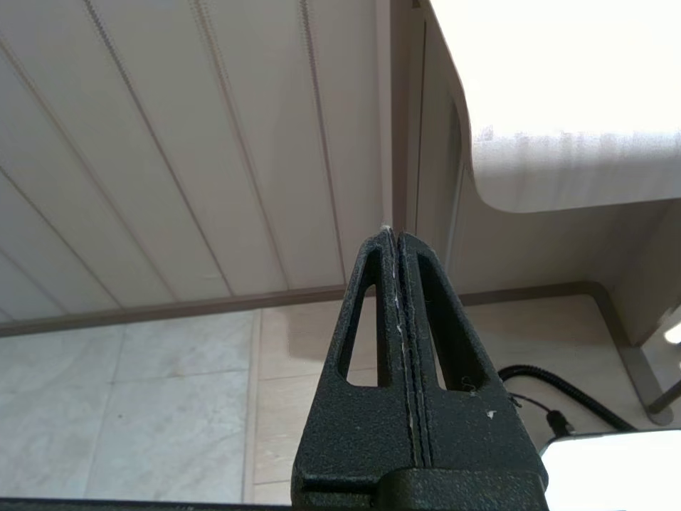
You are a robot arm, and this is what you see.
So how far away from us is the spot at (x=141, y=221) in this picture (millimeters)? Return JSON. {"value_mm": 798}
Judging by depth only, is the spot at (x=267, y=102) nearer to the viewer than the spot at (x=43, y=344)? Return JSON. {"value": true}
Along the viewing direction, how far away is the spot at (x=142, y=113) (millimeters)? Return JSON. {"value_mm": 611}
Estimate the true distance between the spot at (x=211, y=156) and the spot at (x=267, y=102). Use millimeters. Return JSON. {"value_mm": 124}
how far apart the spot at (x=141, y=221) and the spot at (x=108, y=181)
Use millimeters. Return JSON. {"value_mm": 105}
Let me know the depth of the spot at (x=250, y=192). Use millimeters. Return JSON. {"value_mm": 734}
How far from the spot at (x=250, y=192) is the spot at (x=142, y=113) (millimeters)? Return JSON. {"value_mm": 190}
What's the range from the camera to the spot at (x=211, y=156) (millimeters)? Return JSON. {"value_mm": 669}
